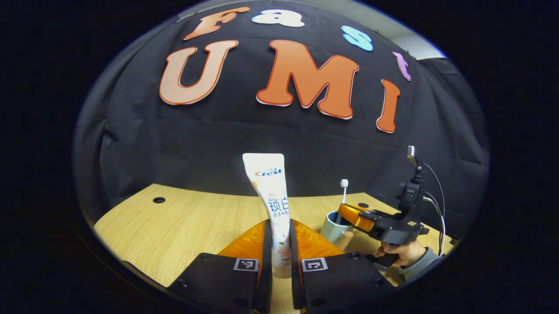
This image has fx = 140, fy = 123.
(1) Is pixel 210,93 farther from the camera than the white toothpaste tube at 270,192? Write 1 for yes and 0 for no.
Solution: 1
